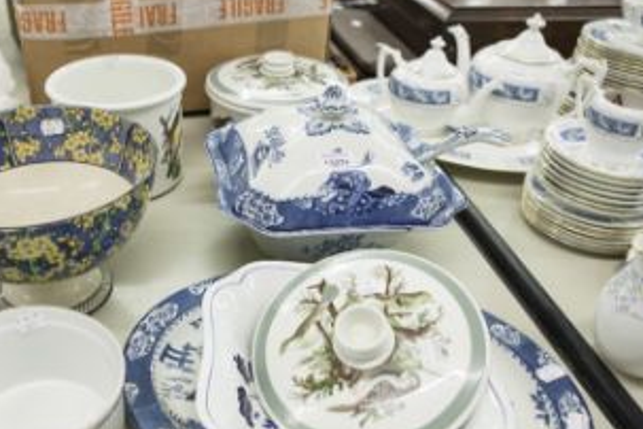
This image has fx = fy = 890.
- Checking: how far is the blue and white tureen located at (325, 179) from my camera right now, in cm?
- Approximately 90.0 centimetres.
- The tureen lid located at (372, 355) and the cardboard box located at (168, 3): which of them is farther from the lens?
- The cardboard box, by depth.
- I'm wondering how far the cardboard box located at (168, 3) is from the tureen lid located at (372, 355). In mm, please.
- approx 626 millimetres
